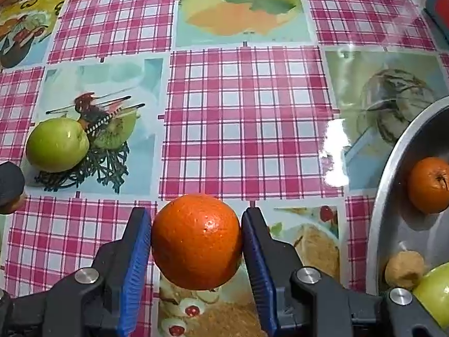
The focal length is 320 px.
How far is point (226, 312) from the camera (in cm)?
16.8
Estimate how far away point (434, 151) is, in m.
0.177
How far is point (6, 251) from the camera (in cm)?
20.4
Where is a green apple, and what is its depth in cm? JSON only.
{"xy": [58, 142], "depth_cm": 19.9}
